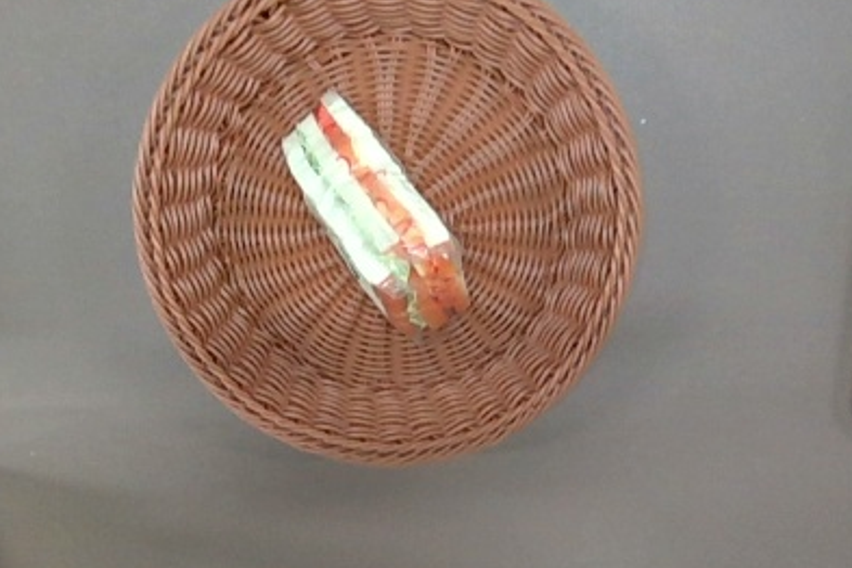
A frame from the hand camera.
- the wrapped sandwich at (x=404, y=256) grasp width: 0.05 m
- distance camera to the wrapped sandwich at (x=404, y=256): 0.42 m
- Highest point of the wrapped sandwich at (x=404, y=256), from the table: 0.14 m
